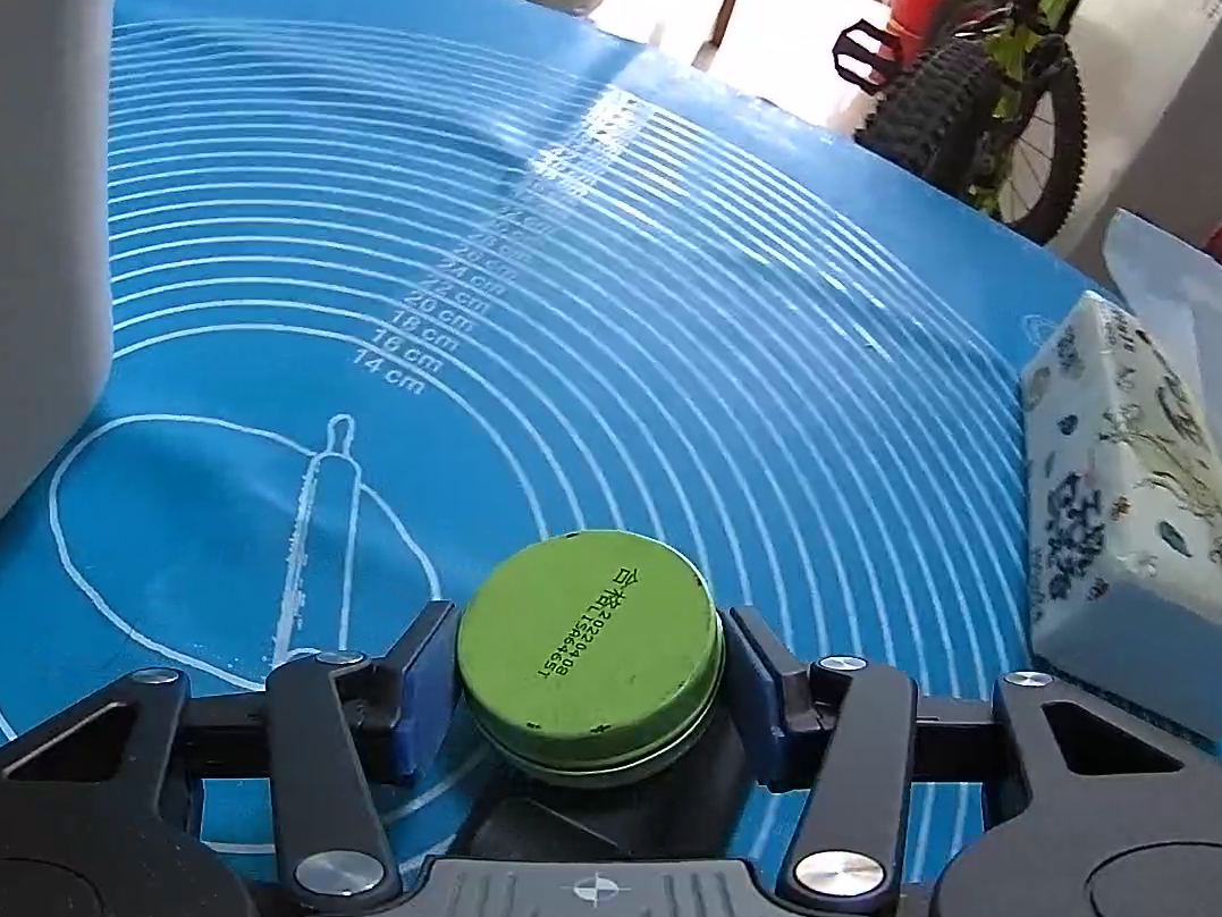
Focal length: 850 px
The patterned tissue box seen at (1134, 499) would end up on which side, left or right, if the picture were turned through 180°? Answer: Left
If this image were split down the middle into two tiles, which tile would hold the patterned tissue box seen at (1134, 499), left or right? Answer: Right
